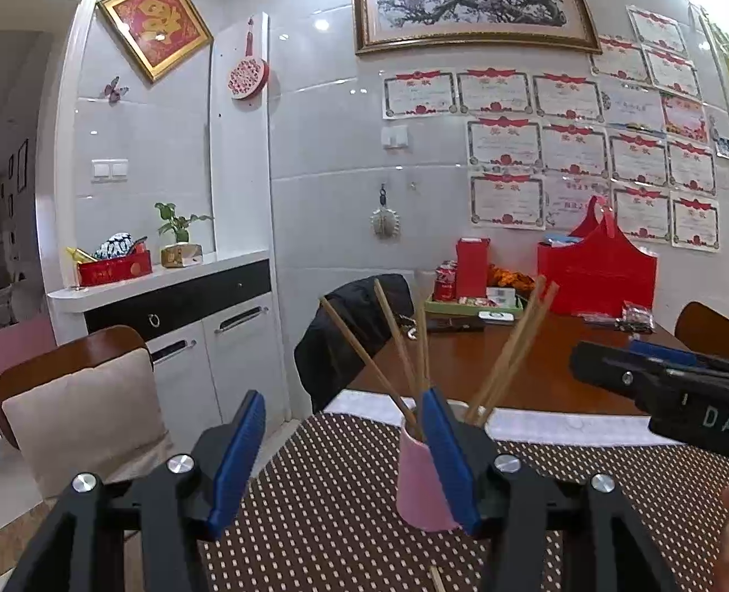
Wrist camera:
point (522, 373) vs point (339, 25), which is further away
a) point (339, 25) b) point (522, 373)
a)
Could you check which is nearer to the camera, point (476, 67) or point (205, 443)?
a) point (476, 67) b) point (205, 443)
b)
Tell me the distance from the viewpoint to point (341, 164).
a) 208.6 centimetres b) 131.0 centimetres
b)
